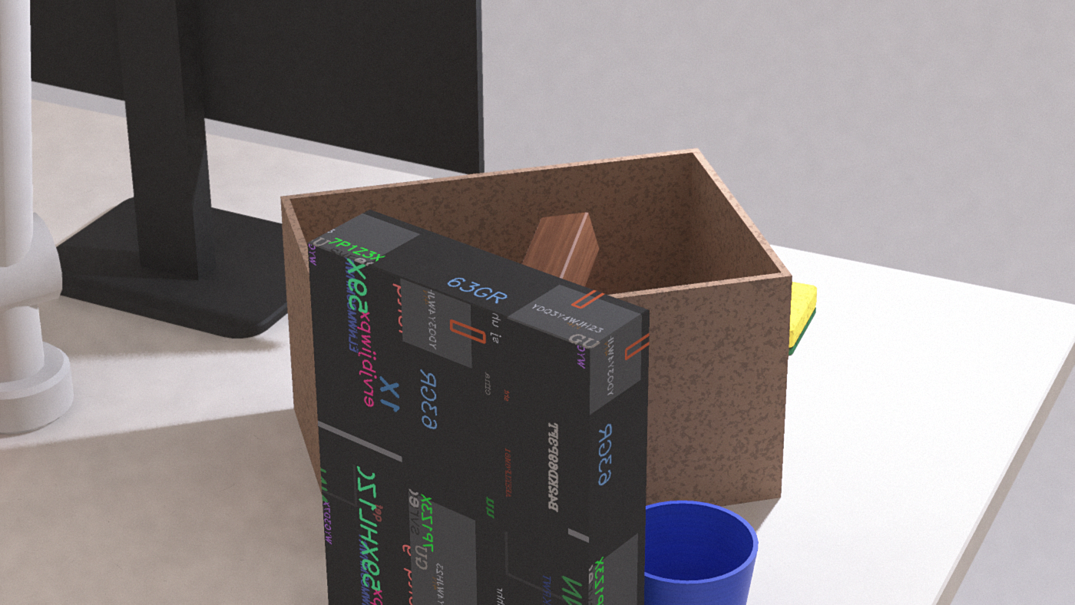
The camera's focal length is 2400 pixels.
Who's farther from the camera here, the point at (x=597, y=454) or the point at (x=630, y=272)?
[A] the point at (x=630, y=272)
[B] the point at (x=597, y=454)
[A] the point at (x=630, y=272)
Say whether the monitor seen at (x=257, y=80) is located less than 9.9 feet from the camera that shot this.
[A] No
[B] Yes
[B] Yes
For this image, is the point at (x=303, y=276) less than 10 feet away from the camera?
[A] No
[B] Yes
[B] Yes
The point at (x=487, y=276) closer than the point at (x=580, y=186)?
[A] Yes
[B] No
[A] Yes
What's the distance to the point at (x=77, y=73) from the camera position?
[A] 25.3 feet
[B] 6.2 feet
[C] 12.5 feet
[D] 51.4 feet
[B] 6.2 feet
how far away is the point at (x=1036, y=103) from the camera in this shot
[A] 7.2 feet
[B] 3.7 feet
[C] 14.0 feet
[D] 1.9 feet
[C] 14.0 feet
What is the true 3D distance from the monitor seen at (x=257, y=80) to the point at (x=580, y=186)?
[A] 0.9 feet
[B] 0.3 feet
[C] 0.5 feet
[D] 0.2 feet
[A] 0.9 feet
